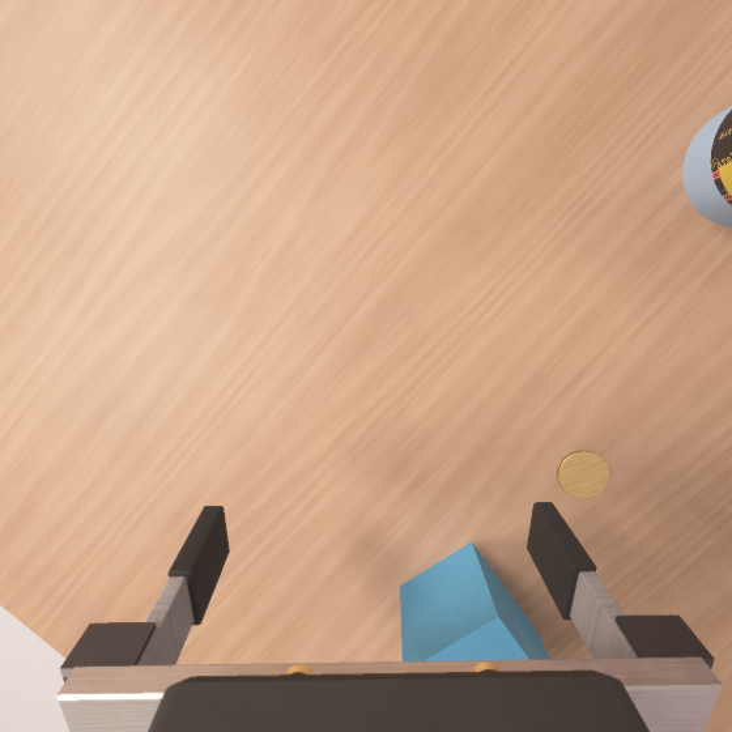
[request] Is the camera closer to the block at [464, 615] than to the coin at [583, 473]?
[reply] Yes
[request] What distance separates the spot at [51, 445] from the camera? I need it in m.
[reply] 0.200 m from the camera.
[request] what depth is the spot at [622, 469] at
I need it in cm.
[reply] Depth: 18.5 cm.
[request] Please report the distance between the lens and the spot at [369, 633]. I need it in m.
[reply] Estimated at 0.202 m.
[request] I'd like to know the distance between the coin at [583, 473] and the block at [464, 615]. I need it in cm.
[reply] The distance is about 8.0 cm.
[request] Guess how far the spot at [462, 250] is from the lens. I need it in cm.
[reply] About 17.7 cm from the camera.
